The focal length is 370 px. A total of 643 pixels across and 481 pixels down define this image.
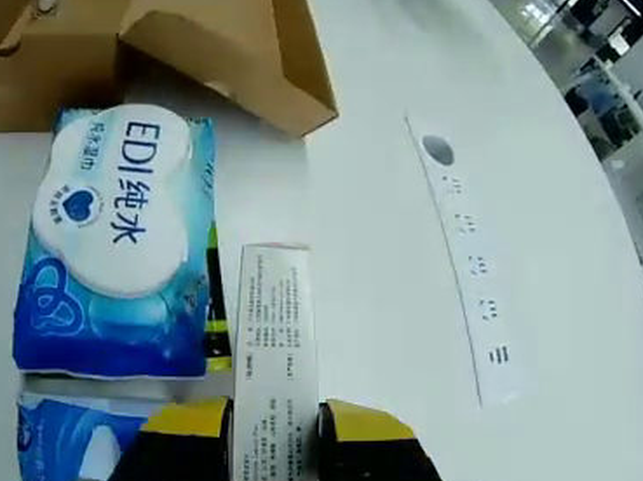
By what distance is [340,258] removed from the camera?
261 millimetres

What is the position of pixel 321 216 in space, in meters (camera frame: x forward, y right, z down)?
(0.269, 0.000, -0.017)

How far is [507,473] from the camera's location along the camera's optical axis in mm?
242

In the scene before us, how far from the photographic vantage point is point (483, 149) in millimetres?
414

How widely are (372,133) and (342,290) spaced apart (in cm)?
16.2

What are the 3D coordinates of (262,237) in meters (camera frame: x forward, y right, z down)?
(0.242, -0.039, -0.002)

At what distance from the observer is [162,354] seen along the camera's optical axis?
0.15 meters

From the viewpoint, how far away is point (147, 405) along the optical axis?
5.21 inches

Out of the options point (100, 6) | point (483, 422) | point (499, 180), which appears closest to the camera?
point (483, 422)

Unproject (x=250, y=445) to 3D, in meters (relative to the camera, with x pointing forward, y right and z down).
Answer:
(0.095, -0.019, 0.061)

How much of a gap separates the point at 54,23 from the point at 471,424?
520 mm

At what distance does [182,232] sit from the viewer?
0.15m

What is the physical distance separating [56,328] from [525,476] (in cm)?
37.2

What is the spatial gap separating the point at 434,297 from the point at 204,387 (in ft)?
0.61

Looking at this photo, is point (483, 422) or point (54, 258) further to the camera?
point (483, 422)

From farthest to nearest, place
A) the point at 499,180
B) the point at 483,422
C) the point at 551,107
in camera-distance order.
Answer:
the point at 551,107 → the point at 499,180 → the point at 483,422

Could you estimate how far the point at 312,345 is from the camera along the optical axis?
12.1cm

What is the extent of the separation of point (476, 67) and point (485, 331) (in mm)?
463

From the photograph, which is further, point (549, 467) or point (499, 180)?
point (499, 180)

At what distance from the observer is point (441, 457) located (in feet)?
0.74

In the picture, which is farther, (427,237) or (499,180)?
(499,180)

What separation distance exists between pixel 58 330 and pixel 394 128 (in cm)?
33.2

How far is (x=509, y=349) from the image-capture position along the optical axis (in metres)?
0.30
